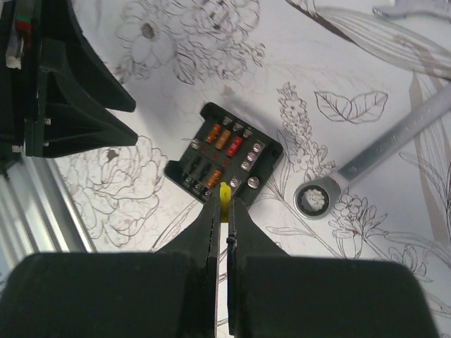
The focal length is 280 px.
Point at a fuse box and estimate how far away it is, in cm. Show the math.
Pixel: (224, 160)
Edges: (200, 200), (247, 123)
Size in pixels = √((247 - 200)² + (200 - 123)²) = 90 px
Physical size ≈ 8.6 cm
Distance from the camera = focal length · physical size / size in pixels = 280 · 8.6 / 90 = 26.8 cm
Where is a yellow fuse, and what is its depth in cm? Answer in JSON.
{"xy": [225, 198], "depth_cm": 13.7}
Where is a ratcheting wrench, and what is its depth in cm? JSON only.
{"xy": [373, 158], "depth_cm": 25.1}
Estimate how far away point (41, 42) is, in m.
0.152
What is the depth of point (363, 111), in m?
0.263
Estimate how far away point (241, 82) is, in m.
0.295
